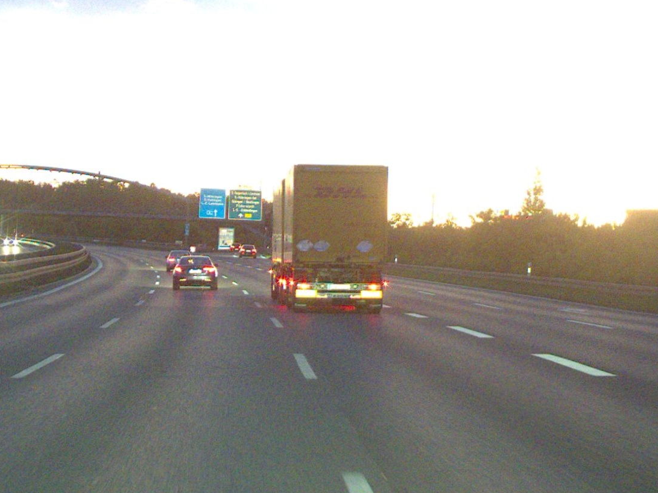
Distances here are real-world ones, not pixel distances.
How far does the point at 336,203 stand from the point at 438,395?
1239 inches

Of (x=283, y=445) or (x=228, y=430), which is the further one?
(x=228, y=430)

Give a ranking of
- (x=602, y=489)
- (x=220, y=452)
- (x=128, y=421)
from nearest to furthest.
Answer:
(x=602, y=489)
(x=220, y=452)
(x=128, y=421)

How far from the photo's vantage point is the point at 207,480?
1415cm

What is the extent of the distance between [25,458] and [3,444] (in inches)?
52.9

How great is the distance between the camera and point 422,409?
2087cm

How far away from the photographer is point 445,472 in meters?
14.8

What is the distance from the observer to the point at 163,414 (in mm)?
20041

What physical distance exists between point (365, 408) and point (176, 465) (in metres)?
5.99

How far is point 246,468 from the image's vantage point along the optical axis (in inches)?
592

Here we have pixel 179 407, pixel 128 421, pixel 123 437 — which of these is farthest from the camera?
pixel 179 407

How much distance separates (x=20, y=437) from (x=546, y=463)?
4668 millimetres

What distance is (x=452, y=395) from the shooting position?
23012 millimetres

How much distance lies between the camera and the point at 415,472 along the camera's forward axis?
48.4 ft

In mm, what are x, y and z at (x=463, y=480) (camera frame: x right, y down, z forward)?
(927, 1599, 14260)

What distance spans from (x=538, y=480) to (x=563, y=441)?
3078 millimetres

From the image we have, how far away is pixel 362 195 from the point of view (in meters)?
54.4

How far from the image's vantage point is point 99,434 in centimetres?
1767

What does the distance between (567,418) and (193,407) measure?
3837 mm

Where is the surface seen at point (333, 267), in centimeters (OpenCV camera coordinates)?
(12, 54, 5457)

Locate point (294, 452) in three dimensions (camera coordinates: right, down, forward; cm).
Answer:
(-28, 163, 1635)

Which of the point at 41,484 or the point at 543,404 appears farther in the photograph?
the point at 543,404

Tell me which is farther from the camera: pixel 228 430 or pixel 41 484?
pixel 228 430
